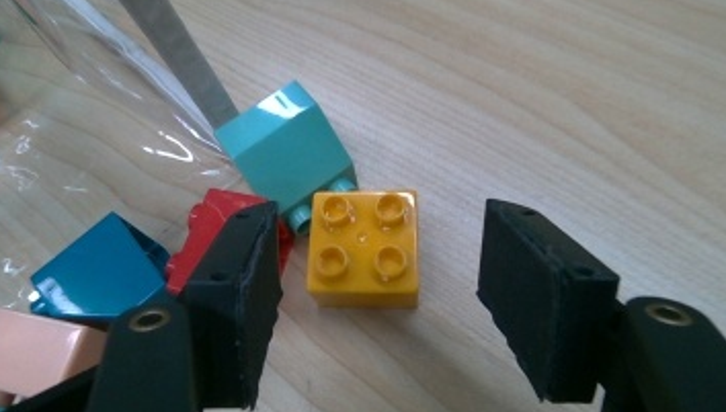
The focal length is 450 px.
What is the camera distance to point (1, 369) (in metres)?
0.11

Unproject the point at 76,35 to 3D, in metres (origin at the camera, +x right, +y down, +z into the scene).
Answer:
(-0.139, -0.083, 0.209)

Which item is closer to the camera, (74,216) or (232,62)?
(74,216)

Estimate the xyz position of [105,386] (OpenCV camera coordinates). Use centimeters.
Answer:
(-3.1, 2.2, 5.2)

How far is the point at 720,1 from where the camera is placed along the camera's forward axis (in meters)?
0.18

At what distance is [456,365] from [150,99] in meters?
0.16

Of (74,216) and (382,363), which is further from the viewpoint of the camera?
(74,216)

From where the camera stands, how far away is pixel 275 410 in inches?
5.06

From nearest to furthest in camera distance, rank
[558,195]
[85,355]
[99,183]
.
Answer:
1. [85,355]
2. [558,195]
3. [99,183]

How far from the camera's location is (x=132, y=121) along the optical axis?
0.18 metres

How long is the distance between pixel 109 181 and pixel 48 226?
28mm

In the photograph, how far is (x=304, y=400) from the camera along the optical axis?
129mm

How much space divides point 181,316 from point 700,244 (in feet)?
0.48

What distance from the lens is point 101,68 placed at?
0.20 m

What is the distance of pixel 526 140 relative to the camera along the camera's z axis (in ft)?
0.52

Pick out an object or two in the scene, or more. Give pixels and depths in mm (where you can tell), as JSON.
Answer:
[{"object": "dark blue brick", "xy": [103, 267], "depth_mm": 119}, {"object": "teal brick", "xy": [281, 148], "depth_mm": 135}, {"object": "red brick", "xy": [214, 226]}, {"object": "yellow brick", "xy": [366, 246], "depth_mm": 127}, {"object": "counter", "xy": [575, 80], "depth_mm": 169}, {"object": "pink brick", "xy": [23, 351], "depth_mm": 111}]

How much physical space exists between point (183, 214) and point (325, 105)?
0.223ft

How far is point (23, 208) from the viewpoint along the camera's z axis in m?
0.17
